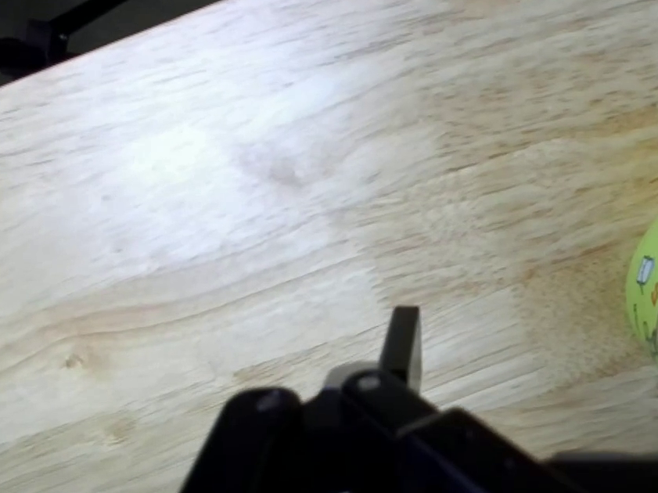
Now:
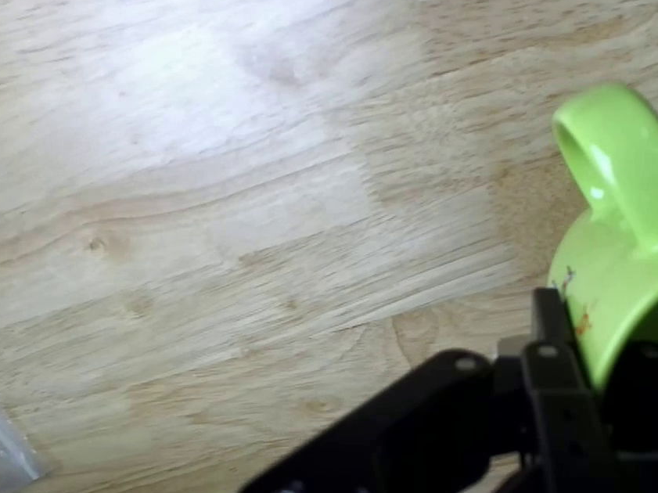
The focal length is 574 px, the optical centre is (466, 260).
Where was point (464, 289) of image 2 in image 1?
[487, 403]
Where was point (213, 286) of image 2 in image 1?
[203, 405]
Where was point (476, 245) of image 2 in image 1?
[500, 353]
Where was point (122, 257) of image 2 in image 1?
[101, 375]
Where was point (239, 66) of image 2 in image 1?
[236, 166]
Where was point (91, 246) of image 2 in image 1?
[68, 363]
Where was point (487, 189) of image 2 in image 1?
[512, 292]
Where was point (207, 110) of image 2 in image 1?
[200, 214]
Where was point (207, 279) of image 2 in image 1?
[197, 398]
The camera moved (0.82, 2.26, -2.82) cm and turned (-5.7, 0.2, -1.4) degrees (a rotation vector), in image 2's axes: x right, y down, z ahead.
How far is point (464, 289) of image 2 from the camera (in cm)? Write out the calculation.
In image 1: (487, 403)
Lens distortion: small
Without the rotation = (487, 403) rotated by (5.7, -0.2, 1.4) degrees = (482, 344)
Disparity in y = 344 − 289 = 55 px
Pixels from centre = 344 − 260 = 84 px
Depth = (focal length × move down − pixels from centre × move ahead) / disparity = (574 × 2.26 − 84 × (-2.82)) / 55 = (1297.24 − (-236.88)) / 55 = 1534.12 / 55 = 27.9 cm
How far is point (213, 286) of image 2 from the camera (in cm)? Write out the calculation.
In image 1: (203, 405)
Lens distortion: small
Without the rotation = (203, 405) rotated by (5.7, -0.2, 1.4) degrees = (203, 339)
Disparity in y = 339 − 286 = 53 px
Pixels from centre = 339 − 260 = 79 px
Depth = (focal length × move down − pixels from centre × move ahead) / disparity = (574 × 2.26 − 79 × (-2.82)) / 53 = (1297.24 − (-222.78)) / 53 = 1520.02 / 53 = 28.7 cm
